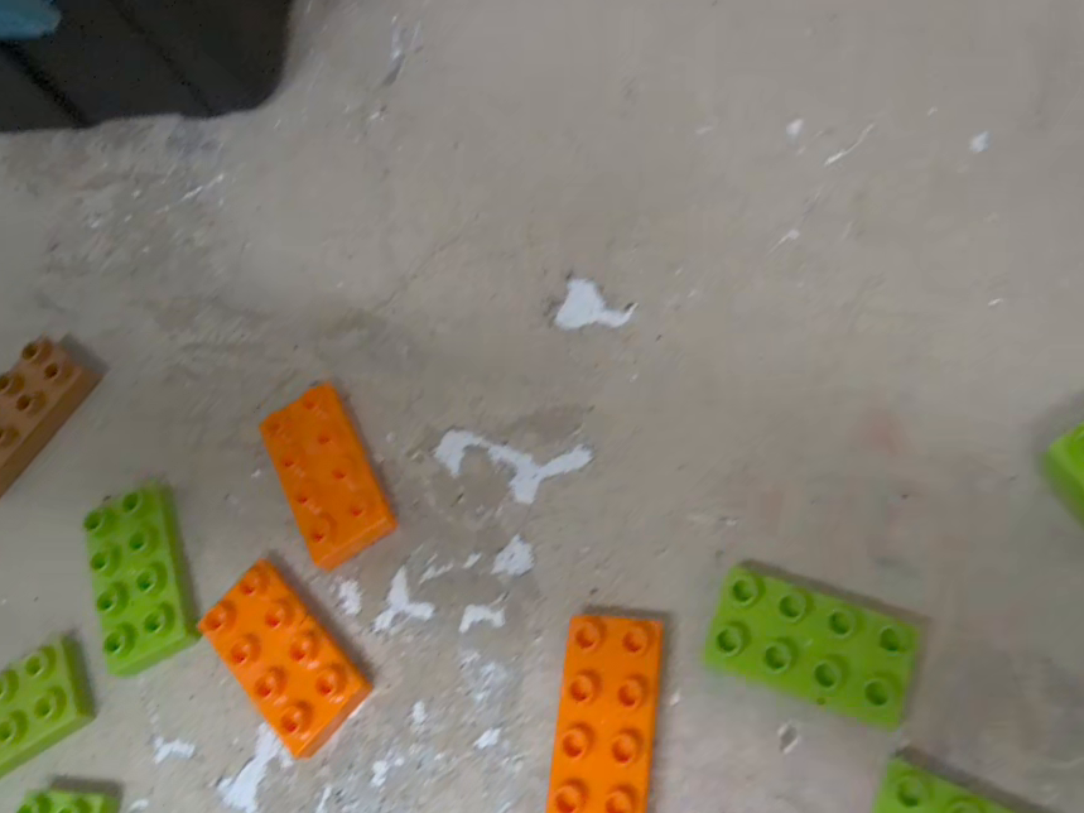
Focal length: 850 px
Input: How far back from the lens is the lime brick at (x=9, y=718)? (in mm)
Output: about 310 millimetres
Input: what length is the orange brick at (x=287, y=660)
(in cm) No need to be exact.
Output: about 6 centimetres
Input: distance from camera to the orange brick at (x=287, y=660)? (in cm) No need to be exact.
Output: about 30 centimetres
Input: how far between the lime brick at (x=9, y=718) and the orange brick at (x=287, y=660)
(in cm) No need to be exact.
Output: about 11 centimetres
